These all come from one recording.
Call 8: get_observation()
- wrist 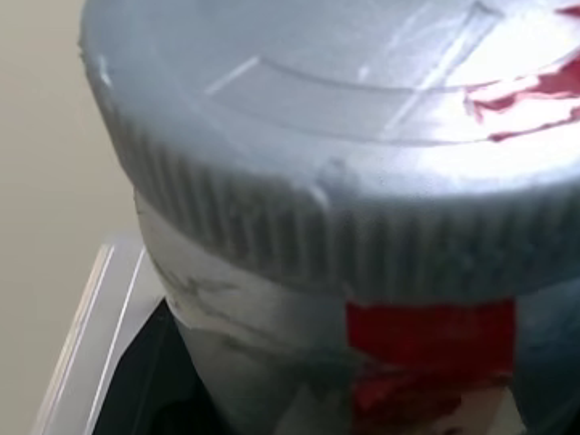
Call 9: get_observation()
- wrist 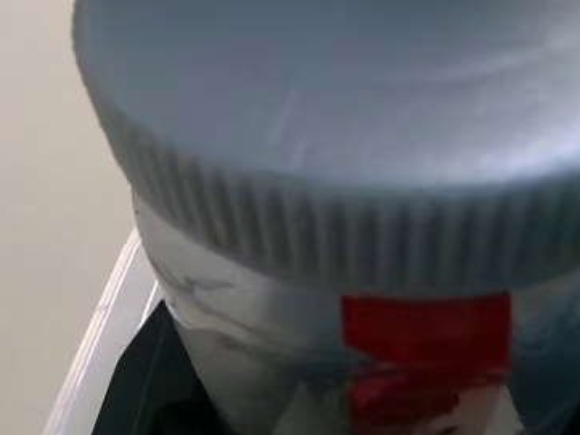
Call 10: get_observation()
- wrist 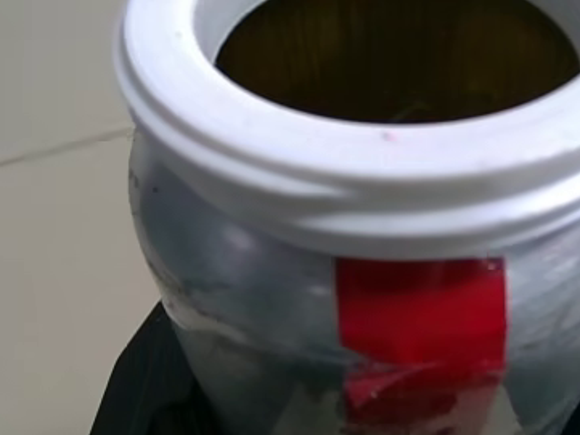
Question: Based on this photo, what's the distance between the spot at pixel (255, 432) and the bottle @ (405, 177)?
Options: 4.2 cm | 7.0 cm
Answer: 4.2 cm

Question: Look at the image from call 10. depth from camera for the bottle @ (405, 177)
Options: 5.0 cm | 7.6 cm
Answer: 5.0 cm

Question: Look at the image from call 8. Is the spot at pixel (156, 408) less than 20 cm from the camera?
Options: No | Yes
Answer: Yes

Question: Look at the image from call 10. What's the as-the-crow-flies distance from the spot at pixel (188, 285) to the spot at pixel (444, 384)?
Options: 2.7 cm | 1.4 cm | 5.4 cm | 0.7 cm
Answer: 2.7 cm

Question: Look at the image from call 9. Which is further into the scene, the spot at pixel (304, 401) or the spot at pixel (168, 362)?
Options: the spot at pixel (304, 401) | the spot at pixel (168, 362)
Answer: the spot at pixel (168, 362)

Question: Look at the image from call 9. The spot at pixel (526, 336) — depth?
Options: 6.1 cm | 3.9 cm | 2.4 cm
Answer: 6.1 cm

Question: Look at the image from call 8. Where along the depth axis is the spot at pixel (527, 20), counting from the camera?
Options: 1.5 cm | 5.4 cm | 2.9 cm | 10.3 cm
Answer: 5.4 cm

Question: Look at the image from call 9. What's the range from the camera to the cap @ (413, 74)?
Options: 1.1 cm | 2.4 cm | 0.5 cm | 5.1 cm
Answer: 5.1 cm

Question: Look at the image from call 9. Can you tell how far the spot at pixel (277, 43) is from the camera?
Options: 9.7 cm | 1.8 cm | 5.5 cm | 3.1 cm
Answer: 5.5 cm

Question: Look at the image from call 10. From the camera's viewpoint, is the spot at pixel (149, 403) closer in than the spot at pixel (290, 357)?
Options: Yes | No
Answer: No

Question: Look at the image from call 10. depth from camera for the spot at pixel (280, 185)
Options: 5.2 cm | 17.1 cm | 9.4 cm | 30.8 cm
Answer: 5.2 cm

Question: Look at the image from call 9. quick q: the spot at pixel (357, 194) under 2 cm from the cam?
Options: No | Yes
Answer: No

